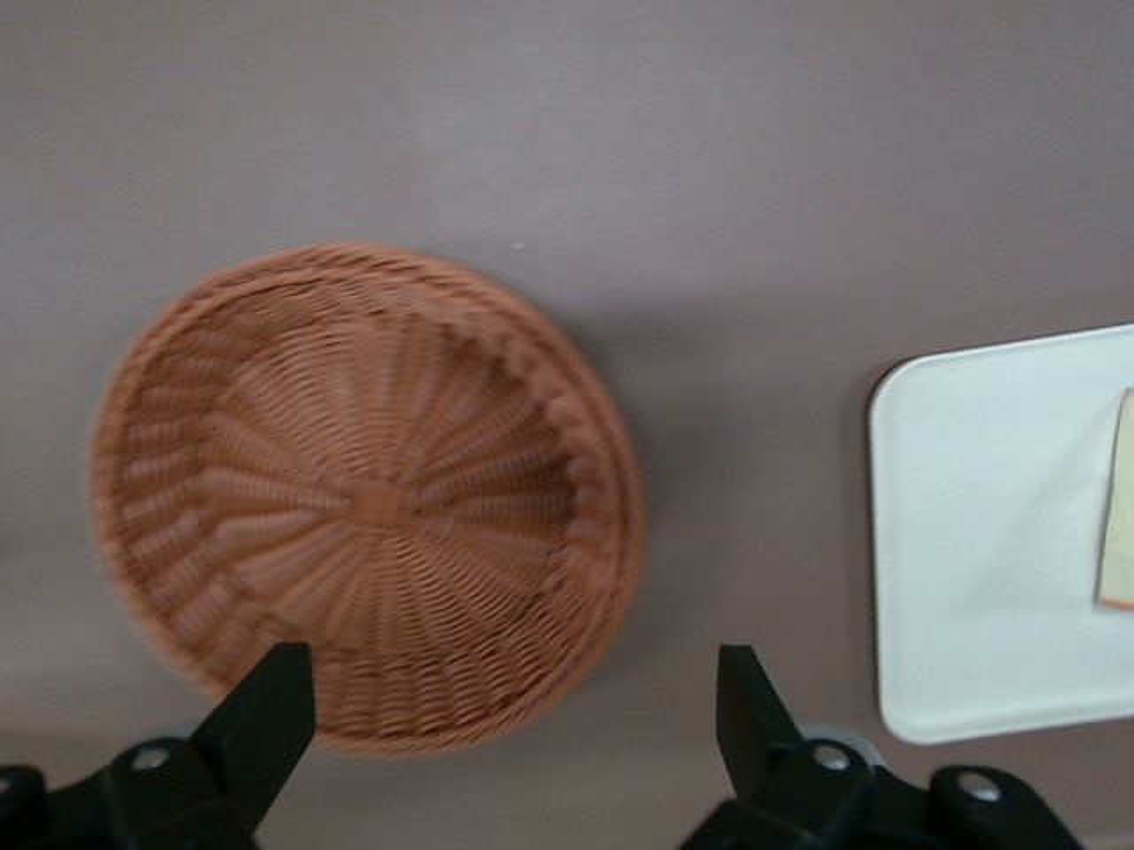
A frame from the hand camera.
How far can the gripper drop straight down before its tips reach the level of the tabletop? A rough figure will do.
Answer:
The drop is 249 millimetres.
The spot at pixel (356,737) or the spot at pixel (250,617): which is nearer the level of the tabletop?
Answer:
It's the spot at pixel (250,617).
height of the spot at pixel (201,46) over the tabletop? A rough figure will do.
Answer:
Its height is 0 millimetres.
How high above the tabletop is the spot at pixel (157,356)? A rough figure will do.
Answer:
It's 53 millimetres up.
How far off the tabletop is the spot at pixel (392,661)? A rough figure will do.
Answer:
Its height is 17 millimetres.
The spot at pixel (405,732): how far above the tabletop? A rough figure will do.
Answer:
Its height is 48 millimetres.
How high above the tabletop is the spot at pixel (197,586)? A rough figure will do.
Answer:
Its height is 28 millimetres.
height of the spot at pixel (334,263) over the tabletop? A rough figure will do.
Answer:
It's 58 millimetres up.
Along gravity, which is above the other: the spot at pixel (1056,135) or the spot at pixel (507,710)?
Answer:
The spot at pixel (507,710) is higher.
